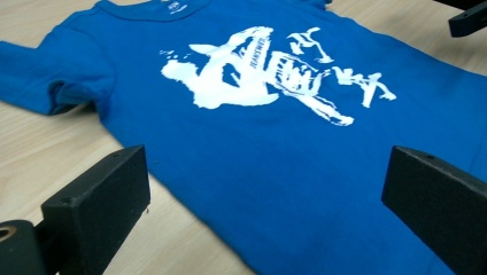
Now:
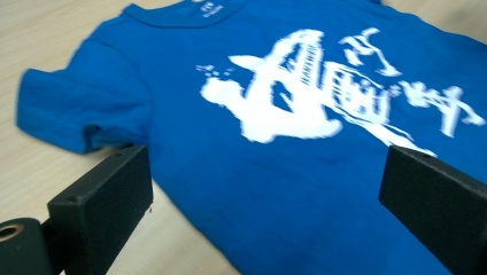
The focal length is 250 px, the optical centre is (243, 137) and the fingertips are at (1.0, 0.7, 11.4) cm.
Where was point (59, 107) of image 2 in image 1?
[28, 75]
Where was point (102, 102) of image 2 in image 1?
[69, 73]
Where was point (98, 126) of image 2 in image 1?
[63, 92]
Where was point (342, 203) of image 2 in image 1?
[273, 154]
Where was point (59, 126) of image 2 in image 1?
[26, 91]
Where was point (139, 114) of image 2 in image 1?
[103, 84]
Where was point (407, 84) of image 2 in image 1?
[338, 69]
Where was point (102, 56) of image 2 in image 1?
[73, 39]
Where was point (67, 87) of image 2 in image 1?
[37, 60]
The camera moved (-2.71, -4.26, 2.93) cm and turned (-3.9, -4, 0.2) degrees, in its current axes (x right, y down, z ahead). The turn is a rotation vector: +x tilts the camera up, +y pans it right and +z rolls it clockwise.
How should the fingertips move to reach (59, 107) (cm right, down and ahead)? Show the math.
Match in image 1: (28, 75)
Lens distortion: small
Without the rotation = (28, 75) rotated by (3.9, 4, -0.2) degrees = (53, 61)
Disparity in y = 61 - 107 = -46 px
Pixels from centre = 61 - 137 = -76 px
Depth = (focal length * move down - pixels from centre * move ahead) / disparity = (250 * (-4.26) - (-76) * 2.93) / (-46) = (-1065 - (-222.68)) / (-46) = -842.32 / (-46) = 18.3 cm
Right of the camera ≈ -13.7 cm
Down from the camera ≈ -2.2 cm
Offset = (right, down, depth) - fingertips = (-13.7, -2.2, 18.3) - (1.0, 0.7, 11.4) = (-14.7, -2.9, 6.9) cm
Between the fingers? no
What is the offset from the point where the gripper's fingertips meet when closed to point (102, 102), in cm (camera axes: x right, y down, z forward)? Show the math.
Match in image 1: (69, 73)
Lens distortion: small
Without the rotation = (69, 73) rotated by (3.9, 4, -0.2) degrees = (90, 58)
Disparity in y = 58 - 102 = -44 px
Pixels from centre = 58 - 137 = -79 px
Depth = (focal length * move down - pixels from centre * move ahead) / disparity = (250 * (-4.26) - (-79) * 2.93) / (-44) = (-1065 - (-231.47)) / (-44) = -833.53 / (-44) = 18.9 cm
Right of the camera = (x - centre x) * depth / focal length = (102 - 243) * 18.9 / 250 = -10.7 cm
Down from the camera = (y - centre y) * depth / focal length = (102 - 137) * 18.9 / 250 = -2.6 cm
Offset = (right, down, depth) - fingertips = (-10.7, -2.6, 18.9) - (1.0, 0.7, 11.4) = (-11.7, -3.3, 7.5) cm
Between the fingers? no
